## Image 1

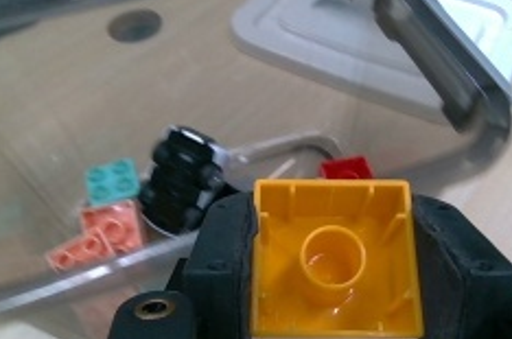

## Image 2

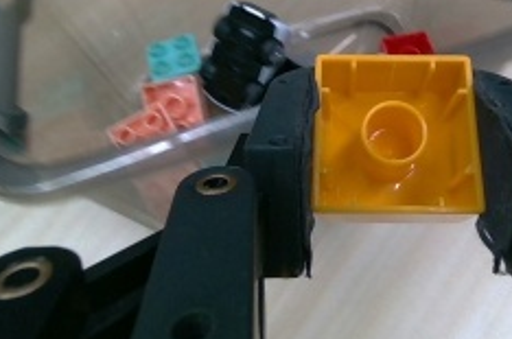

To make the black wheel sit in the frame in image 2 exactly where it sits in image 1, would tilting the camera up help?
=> Yes.
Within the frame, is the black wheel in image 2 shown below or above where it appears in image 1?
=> Above.
